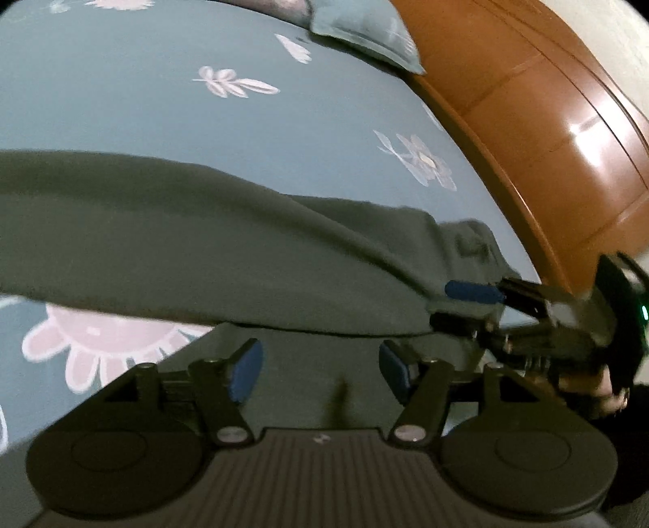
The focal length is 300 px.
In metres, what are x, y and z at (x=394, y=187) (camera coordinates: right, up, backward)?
(0.103, 0.125, -0.412)

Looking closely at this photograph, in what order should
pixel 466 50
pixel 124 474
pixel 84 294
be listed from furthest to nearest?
pixel 466 50 → pixel 84 294 → pixel 124 474

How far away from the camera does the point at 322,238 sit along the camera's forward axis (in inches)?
10.05

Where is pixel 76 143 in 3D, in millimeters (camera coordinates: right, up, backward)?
(-210, 113, -177)

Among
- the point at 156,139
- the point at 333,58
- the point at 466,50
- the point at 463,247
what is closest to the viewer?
the point at 156,139

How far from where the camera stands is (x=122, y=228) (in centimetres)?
17.0

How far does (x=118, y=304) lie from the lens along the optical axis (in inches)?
5.98

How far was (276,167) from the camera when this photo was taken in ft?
0.96

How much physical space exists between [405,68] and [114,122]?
2.963 ft

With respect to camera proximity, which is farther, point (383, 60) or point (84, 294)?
point (383, 60)

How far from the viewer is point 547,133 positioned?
1.940 ft

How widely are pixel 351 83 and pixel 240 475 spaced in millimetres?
680

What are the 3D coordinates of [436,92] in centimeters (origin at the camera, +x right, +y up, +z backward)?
(36.4, 58.3, -79.0)

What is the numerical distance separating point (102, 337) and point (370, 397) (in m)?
0.19

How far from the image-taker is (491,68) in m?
0.65

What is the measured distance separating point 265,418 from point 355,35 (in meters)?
0.87

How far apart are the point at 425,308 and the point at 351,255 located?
3.99 inches

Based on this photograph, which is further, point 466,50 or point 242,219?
point 466,50

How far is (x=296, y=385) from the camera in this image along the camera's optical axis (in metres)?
0.19

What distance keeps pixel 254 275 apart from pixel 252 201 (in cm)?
6.0

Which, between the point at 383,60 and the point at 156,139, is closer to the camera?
the point at 156,139

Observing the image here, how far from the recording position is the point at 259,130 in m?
0.31

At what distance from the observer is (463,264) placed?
1.295 feet
